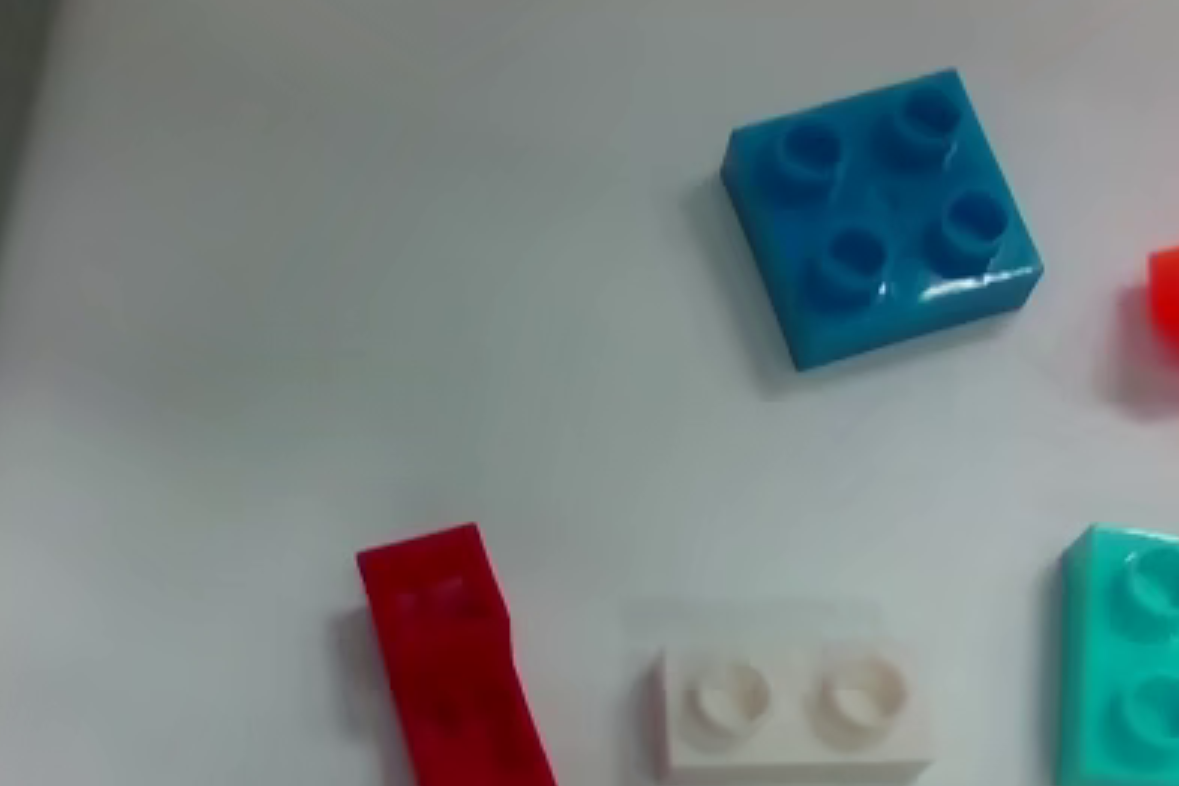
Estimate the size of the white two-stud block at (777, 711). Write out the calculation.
True span ≈ 3.1 cm
Endpoints: (661, 711), (928, 711)
Span in pixels = 928 − 661 = 267 px
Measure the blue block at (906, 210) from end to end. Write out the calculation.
True span ≈ 3.3 cm
Endpoints: (753, 254), (1004, 183)
Span in pixels = √((1004 − 753)² + (254 − 183)²) = 261 px
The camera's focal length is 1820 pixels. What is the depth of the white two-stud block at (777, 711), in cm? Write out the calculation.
Distance from the camera = focal length × true span ÷ span in pixels = 1820 × 3.1 ÷ 267 = 21.1 cm
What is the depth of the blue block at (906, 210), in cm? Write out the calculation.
Distance from the camera = focal length × true span ÷ span in pixels = 1820 × 3.3 ÷ 261 = 23.0 cm
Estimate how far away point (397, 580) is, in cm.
22.0
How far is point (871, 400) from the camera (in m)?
0.24
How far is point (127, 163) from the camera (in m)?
0.25
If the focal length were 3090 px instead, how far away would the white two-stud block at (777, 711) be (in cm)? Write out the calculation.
Distance from the camera = focal length × true span ÷ span in pixels = 3090 × 3.1 ÷ 267 = 35.9 cm
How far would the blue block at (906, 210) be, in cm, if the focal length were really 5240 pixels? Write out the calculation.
Distance from the camera = focal length × true span ÷ span in pixels = 5240 × 3.3 ÷ 261 = 66.3 cm
